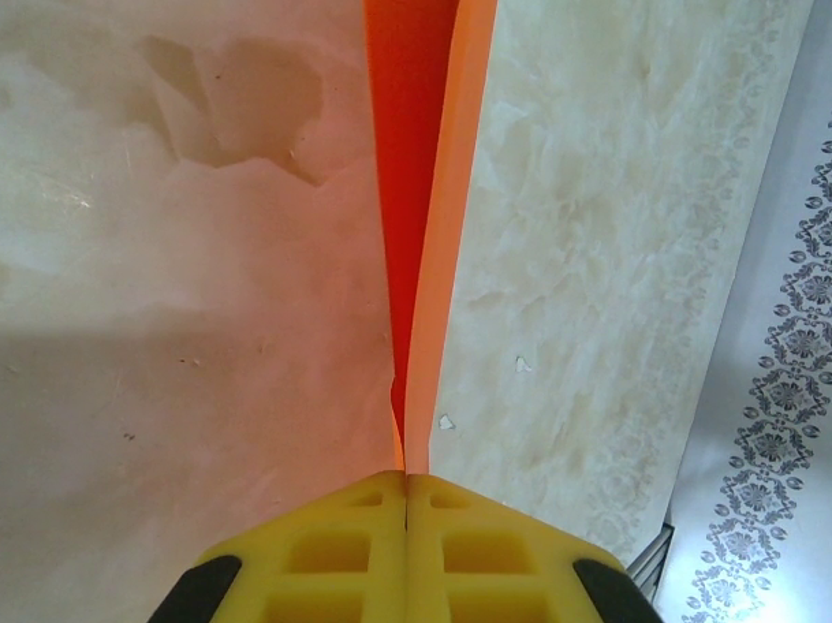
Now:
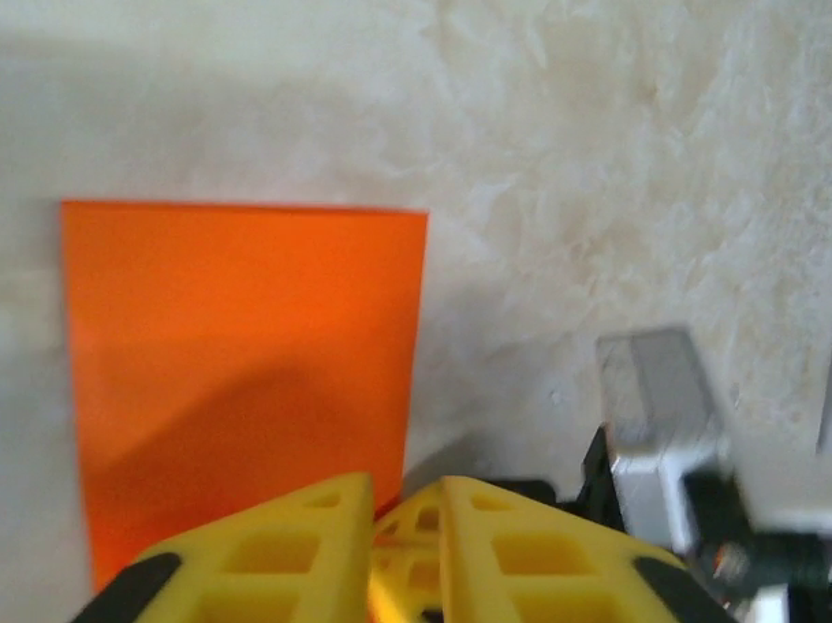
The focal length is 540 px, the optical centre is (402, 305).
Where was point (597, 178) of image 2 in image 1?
[593, 140]
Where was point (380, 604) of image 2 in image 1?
hidden
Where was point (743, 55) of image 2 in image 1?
[708, 70]
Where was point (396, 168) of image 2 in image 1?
hidden
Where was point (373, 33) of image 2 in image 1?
out of view
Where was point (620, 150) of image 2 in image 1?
[614, 120]
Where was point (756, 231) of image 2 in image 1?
[684, 245]
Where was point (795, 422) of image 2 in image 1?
[673, 435]
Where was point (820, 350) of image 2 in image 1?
[699, 372]
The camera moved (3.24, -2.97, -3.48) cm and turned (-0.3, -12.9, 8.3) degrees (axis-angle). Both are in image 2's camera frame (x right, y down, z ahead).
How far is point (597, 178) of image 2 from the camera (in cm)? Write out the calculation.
Match in image 1: (593, 140)
Lens distortion: small
With the camera's turn undone = (593, 140) rotated by (0.3, 12.9, -8.3) degrees = (714, 80)
Parallax in x = 714 - 597 = 117 px
Pixels from centre = 714 - 402 = 312 px
Depth = (focal length × move right - pixels from centre × move ahead) / parallax = (540 × 3.24 - 312 × (-3.48)) / 117 = (1749.6 - (-1085.76)) / 117 = 2835.36 / 117 = 24.2 cm
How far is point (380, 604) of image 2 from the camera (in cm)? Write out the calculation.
Match in image 1: hidden, so can't triangulate
Depth ≈ 16.2 cm
